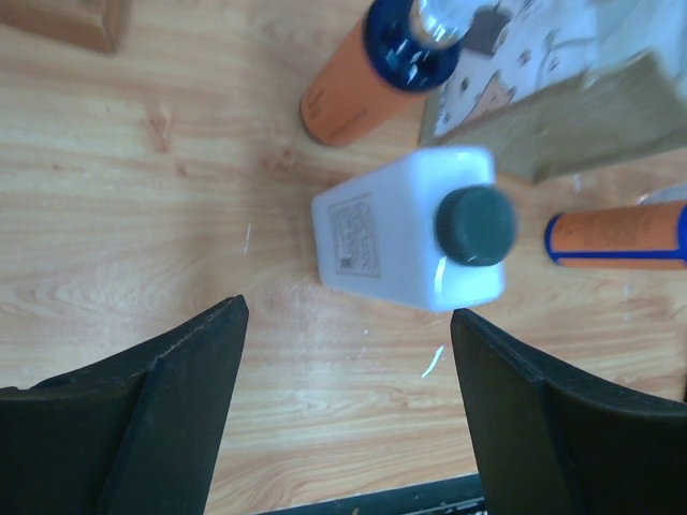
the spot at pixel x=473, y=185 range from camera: 192 mm
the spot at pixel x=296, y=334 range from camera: 329 mm
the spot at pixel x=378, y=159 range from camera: 354 mm
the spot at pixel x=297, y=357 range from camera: 330 mm
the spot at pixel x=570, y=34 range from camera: 241 mm
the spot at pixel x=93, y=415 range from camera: 63 mm
